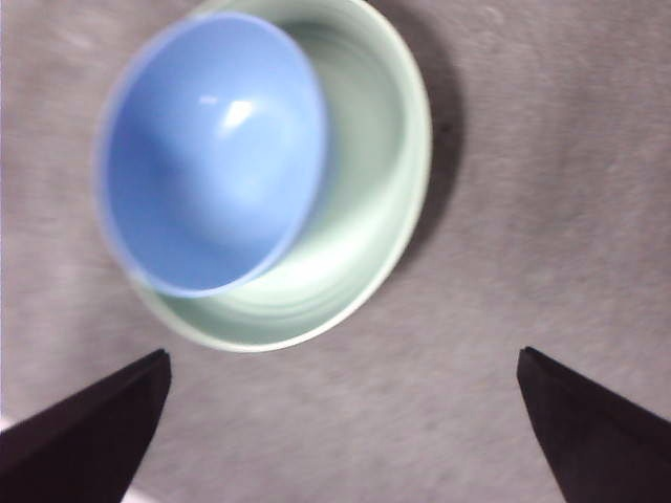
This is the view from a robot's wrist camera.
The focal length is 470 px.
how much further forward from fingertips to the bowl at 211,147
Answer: 0.192 meters forward.
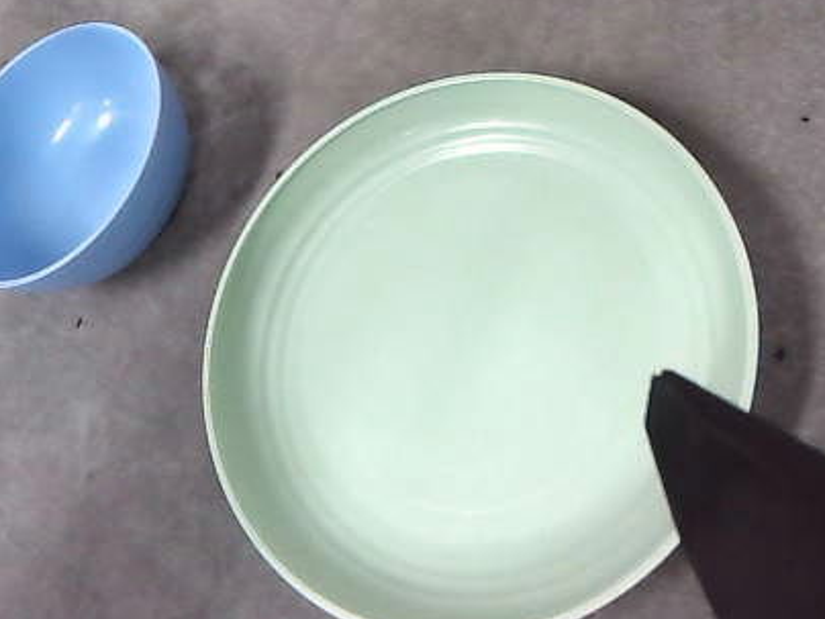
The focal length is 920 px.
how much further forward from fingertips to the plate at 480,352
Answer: 0.182 meters forward.
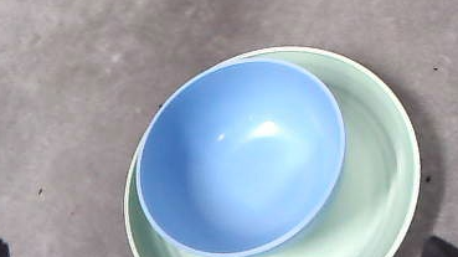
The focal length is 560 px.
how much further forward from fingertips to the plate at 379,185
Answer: 0.215 meters forward.
